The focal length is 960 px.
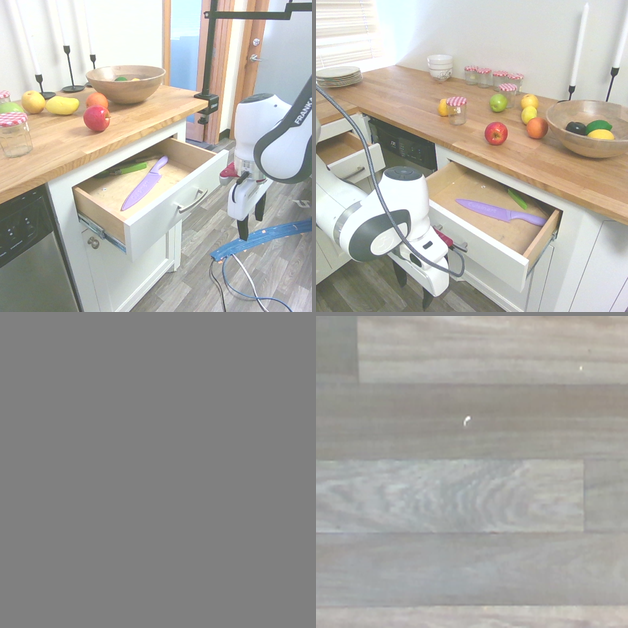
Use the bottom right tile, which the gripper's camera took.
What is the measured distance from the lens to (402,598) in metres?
0.898

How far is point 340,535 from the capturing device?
901mm

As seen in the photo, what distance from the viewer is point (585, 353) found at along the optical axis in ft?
2.863

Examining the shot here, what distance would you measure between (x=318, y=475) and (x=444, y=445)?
0.378ft

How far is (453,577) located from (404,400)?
0.166m

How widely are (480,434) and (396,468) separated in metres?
0.082

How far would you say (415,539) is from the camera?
894 millimetres

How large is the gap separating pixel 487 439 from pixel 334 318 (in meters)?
0.171

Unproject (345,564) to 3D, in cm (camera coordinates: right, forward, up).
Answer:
(-11.3, 90.1, -8.5)

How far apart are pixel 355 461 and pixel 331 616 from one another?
0.143 meters

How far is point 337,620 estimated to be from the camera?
35.60 inches

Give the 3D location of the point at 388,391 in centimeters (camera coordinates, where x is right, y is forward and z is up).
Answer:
(-7.4, 89.2, 7.2)

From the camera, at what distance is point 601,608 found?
879 mm

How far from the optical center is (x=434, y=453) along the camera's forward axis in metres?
0.890

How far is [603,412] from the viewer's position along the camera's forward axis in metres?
0.873

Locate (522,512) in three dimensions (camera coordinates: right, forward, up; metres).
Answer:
(0.045, 0.883, -0.037)

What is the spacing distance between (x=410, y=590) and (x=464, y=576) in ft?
0.167

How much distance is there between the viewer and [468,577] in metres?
0.891
